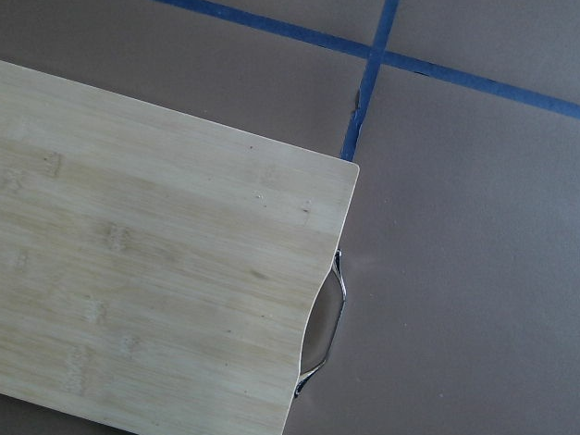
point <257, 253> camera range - 32 cm
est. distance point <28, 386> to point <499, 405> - 36 cm
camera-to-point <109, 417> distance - 33 cm
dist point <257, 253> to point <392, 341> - 13 cm
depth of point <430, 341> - 33 cm
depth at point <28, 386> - 33 cm
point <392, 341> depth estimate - 33 cm
